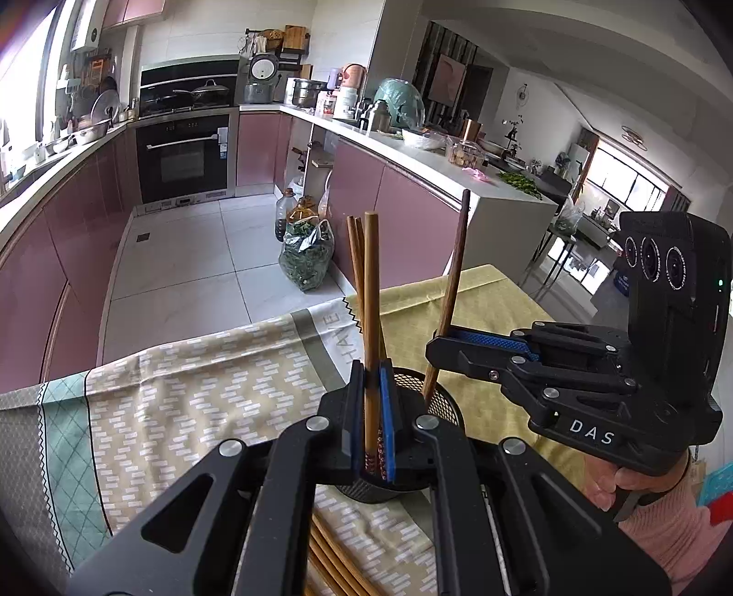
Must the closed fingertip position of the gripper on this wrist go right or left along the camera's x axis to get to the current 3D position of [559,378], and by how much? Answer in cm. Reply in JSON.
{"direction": "right", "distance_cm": 8.2}

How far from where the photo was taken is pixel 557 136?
4.432 metres

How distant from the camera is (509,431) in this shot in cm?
27.3

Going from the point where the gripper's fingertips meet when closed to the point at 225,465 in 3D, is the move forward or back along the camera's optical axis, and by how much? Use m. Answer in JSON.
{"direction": "back", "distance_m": 0.072}

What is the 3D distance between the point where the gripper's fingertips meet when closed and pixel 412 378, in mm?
82

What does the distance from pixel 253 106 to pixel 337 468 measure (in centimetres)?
232.6

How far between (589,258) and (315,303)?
166.91 inches

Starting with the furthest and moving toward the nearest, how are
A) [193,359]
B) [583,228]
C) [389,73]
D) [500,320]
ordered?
[583,228] → [389,73] → [500,320] → [193,359]

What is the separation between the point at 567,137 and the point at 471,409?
730.3cm

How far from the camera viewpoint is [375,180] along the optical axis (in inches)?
40.56

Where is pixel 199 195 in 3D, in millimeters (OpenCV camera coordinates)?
(-1395, -824, 1908)

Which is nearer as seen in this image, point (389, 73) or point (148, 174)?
point (389, 73)

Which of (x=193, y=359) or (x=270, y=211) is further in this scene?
(x=270, y=211)

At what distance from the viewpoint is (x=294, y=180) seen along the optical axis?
6.005 ft

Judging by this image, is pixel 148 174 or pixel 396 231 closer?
pixel 396 231

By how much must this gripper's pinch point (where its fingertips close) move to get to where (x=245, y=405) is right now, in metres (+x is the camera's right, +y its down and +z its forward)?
(-0.121, 0.072, 0.111)

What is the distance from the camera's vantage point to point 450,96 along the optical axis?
9.737 ft

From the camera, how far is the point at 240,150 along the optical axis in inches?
73.20

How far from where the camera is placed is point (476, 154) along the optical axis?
0.865 m

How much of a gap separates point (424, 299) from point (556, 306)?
2548 mm

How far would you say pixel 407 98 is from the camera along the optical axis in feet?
4.355

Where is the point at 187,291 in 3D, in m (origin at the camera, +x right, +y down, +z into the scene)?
(-0.962, -0.025, 1.263)

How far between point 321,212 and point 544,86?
5.184 meters

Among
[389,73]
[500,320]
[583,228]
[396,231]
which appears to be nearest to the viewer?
[500,320]

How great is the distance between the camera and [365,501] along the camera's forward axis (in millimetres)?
196

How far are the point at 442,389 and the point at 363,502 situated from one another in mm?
124

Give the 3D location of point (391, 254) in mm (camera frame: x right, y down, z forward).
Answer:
(81, -158, 1051)
